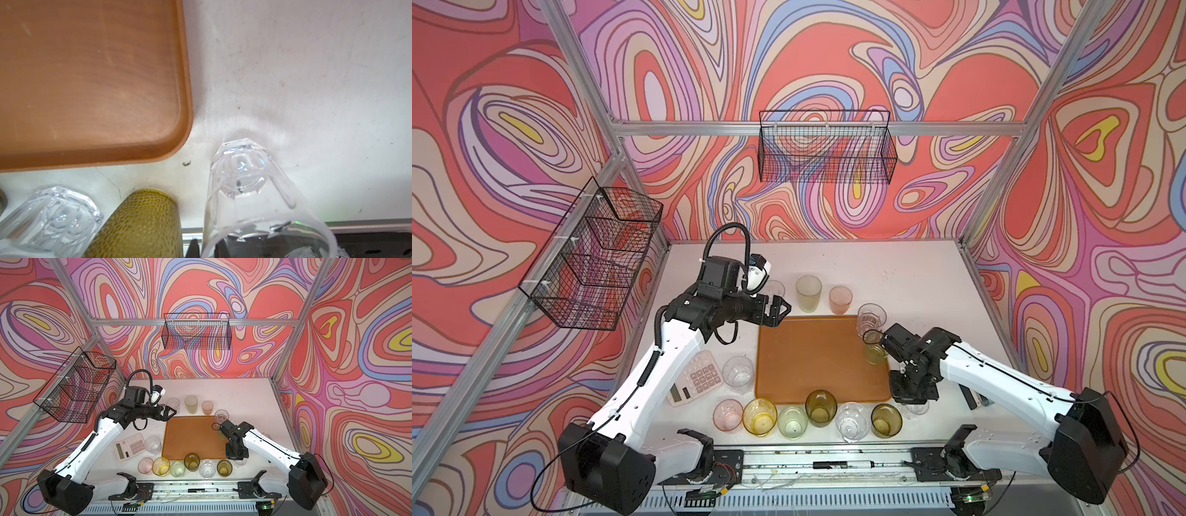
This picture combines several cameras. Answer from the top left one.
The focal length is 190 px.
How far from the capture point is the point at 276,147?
140mm

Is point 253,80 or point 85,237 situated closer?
point 253,80

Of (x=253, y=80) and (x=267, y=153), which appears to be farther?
(x=267, y=153)

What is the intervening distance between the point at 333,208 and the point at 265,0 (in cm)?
17.3

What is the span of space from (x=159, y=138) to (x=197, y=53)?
5.9 centimetres

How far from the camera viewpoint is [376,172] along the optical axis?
0.15 metres

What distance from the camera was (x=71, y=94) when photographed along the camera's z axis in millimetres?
118

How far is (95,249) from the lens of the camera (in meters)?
0.11

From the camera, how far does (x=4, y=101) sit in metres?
0.12

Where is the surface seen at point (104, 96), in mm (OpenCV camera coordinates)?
(-64, -19, 118)

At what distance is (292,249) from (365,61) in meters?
0.12

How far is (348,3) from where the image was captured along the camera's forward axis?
0.332ft

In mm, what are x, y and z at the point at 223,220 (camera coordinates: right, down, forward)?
(9, 43, 90)

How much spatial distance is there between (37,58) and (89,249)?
110mm

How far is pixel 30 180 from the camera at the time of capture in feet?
0.51

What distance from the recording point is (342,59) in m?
0.11

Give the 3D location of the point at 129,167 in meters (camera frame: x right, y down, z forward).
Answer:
(-0.063, 0.030, 0.150)

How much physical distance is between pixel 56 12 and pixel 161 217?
0.13 meters

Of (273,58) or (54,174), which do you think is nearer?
(273,58)

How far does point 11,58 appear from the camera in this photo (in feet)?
0.35

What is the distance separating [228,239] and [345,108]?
0.11 m
